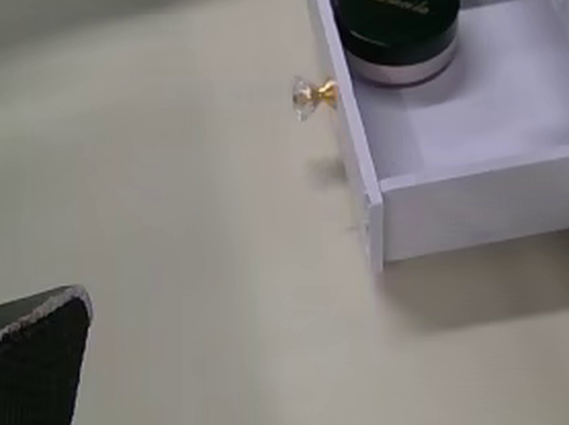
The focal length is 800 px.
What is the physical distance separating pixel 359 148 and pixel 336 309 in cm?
6.7

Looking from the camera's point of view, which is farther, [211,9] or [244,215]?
[211,9]

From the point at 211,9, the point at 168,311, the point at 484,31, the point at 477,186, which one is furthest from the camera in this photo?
the point at 211,9

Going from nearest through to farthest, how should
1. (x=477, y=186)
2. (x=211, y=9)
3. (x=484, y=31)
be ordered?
1. (x=477, y=186)
2. (x=484, y=31)
3. (x=211, y=9)

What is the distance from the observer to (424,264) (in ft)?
1.069

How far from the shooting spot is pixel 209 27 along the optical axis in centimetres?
41.1

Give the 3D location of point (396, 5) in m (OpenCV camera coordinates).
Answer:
(0.047, -0.088, 0.342)

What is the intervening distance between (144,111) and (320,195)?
98mm

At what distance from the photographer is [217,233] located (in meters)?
0.342

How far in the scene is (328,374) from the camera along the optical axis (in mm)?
301

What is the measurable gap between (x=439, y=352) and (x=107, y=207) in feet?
0.513

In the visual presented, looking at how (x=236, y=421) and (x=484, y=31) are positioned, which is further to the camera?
(x=484, y=31)

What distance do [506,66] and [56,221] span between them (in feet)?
0.689

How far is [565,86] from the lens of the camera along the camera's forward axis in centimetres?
34.5

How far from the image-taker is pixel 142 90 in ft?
1.285

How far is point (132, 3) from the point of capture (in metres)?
0.426

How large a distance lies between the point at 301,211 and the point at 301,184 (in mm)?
14

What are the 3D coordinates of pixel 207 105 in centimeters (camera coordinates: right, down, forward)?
(-3.6, -5.1, 38.3)

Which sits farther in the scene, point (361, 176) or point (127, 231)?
point (127, 231)

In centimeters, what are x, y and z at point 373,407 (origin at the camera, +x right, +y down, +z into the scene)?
(3.3, 7.2, 29.3)

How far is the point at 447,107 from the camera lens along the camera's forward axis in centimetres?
34.8

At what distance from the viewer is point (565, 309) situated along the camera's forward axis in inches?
12.13

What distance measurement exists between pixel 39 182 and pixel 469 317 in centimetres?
19.9
